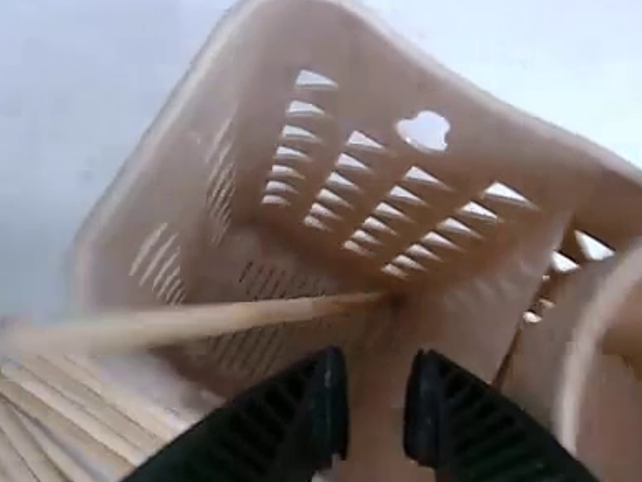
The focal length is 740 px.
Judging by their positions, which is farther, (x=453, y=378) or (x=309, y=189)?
(x=309, y=189)

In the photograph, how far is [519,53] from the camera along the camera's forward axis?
33.1 cm

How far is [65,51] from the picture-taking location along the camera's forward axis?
0.965 feet

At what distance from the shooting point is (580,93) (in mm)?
331

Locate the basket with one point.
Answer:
[334,169]

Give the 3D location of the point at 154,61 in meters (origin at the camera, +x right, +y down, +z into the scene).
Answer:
(-0.065, -0.070, 0.300)

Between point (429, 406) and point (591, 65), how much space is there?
26.5cm

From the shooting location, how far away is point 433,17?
12.92 inches

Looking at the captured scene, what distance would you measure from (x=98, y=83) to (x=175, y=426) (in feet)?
0.435

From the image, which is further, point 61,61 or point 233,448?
point 61,61

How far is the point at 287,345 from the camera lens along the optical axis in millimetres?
278

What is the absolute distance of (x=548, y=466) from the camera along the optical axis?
0.323 feet

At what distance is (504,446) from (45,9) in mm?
262

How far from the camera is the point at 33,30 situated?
294 millimetres

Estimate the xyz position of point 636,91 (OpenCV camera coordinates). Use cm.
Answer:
(14.6, -6.9, 33.7)

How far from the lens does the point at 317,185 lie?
23.0 centimetres

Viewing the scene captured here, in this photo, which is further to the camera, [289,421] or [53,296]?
[53,296]

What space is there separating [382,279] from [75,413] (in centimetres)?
11.5
